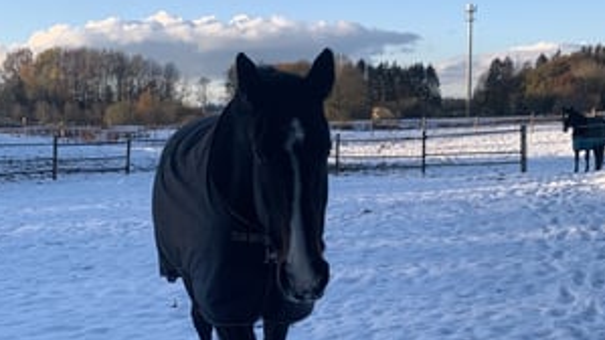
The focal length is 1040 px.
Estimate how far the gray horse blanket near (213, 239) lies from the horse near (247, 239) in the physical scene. 0.6 feet
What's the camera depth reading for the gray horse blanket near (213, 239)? 15.0 feet
